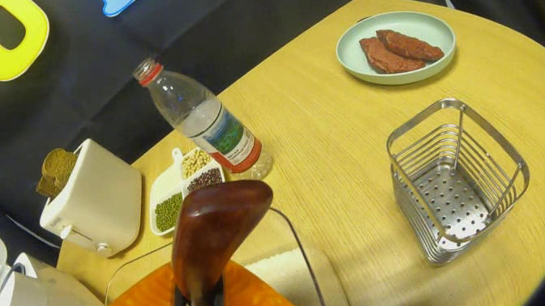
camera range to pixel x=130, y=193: 45 cm
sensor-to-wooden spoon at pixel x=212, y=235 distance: 8 cm
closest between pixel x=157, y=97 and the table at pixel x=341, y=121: pixel x=157, y=97
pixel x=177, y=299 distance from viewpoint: 9 cm
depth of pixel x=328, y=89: 43 cm
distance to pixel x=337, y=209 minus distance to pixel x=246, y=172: -6 cm
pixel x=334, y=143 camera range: 35 cm
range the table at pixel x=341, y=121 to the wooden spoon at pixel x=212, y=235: 33 cm
